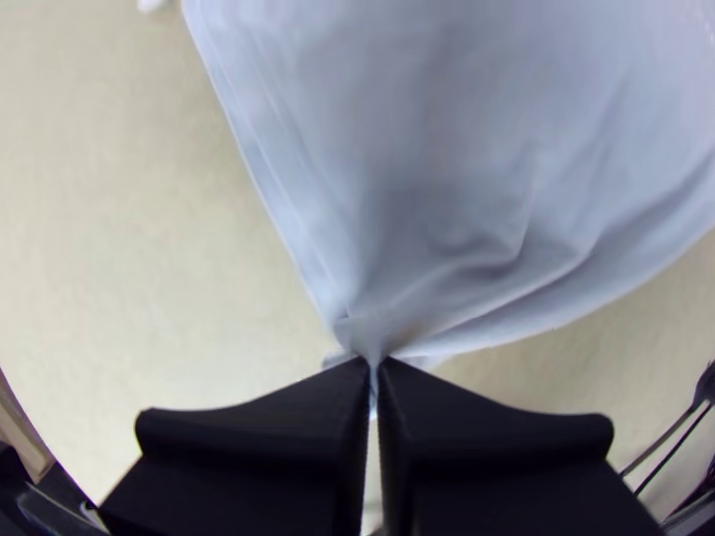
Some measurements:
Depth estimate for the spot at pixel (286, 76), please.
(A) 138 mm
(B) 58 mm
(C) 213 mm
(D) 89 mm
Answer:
(A) 138 mm
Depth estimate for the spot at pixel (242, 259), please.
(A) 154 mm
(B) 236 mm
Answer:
(A) 154 mm
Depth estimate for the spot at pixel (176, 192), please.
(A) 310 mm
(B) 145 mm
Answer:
(B) 145 mm
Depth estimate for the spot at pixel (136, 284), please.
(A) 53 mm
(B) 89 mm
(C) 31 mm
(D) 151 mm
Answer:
(D) 151 mm
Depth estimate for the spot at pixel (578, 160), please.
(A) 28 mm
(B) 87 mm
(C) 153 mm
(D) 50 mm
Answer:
(C) 153 mm
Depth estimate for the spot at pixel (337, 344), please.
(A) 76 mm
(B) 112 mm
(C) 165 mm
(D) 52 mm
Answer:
(C) 165 mm
